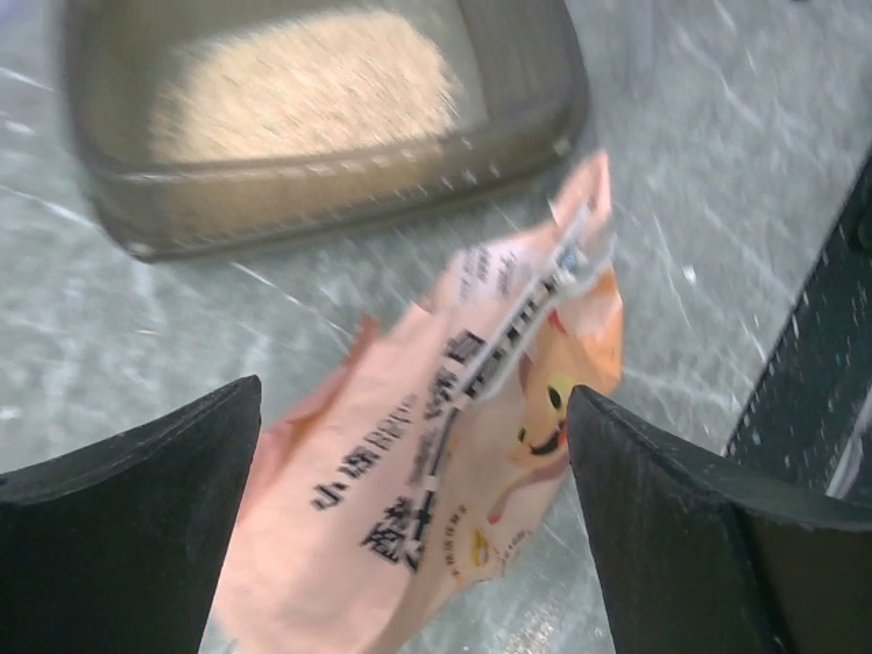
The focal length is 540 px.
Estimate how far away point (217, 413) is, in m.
0.120
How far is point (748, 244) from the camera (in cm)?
39.4
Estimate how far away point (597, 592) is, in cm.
32.8
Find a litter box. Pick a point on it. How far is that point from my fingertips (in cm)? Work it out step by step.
Where the fingertips would meet: at (412, 394), depth: about 14.9 cm
Litter box: at (510, 51), depth: about 36.5 cm
Ahead = object depth - fingertip depth = 36.5 - 14.9 = 21.6 cm
Right of the fingertips: about 5.8 cm
Down from the fingertips: about -21.0 cm
Distance = sqrt(ahead^2 + right^2 + down^2) = sqrt(21.6^2 + 5.8^2 + (-21.0)^2) = 30.7 cm
